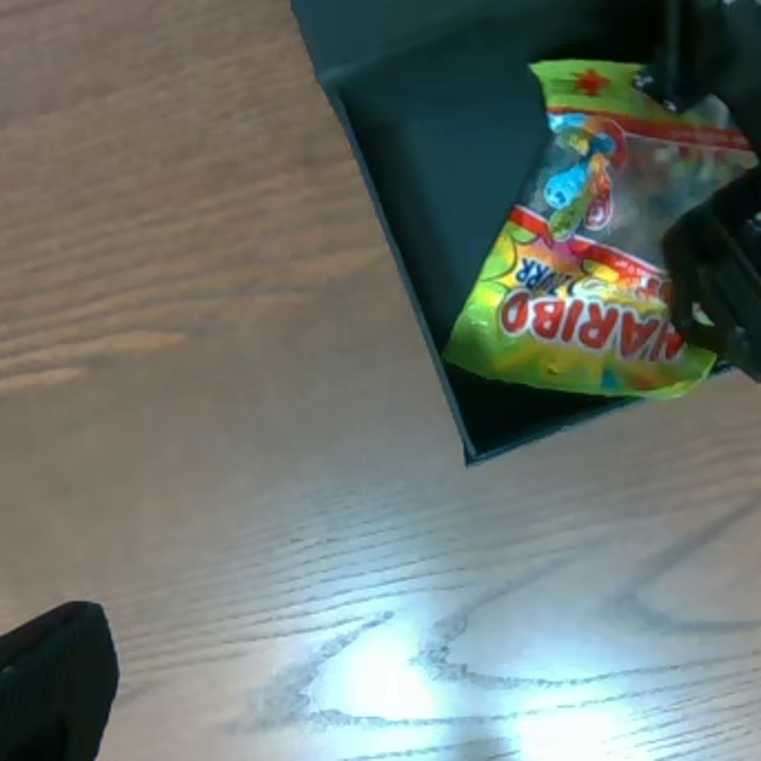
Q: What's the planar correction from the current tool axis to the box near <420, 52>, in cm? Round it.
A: left 1, up 7
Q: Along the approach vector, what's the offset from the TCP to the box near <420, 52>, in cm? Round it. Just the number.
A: 28
